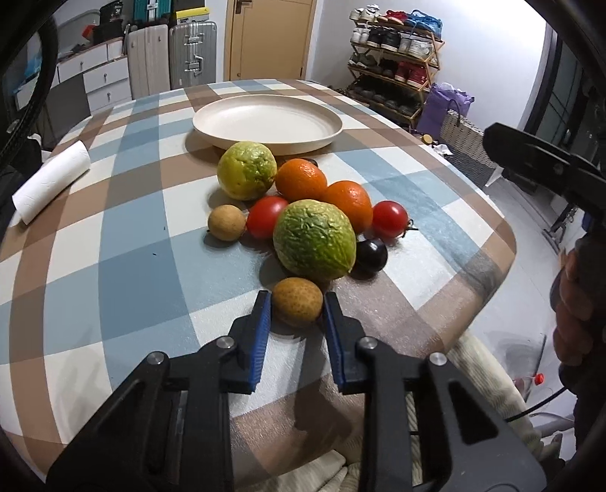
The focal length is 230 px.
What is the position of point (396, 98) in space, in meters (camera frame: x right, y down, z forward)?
(0.721, -1.009, 1.360)

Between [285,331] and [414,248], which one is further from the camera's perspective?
[414,248]

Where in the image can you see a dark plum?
[313,162]

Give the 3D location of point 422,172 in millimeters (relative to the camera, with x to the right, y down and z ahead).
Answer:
(173, -90, 281)

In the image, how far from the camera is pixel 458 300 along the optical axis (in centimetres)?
15.0

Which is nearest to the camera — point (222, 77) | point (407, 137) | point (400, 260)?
point (400, 260)

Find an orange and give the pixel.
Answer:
(301,179)

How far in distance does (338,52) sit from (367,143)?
2.259 metres

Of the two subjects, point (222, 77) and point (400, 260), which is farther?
point (222, 77)

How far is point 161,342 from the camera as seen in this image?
0.352 ft

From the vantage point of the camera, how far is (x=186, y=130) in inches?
11.08

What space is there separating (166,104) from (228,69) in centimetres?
199.1

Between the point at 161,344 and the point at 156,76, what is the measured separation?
1811 mm

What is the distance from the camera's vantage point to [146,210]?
0.172 meters

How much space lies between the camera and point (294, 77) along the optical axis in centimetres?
219.4

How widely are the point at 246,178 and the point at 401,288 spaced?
5.44 inches

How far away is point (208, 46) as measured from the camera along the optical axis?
1.149 meters

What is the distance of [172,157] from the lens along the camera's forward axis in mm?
231

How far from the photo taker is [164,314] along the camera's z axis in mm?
119
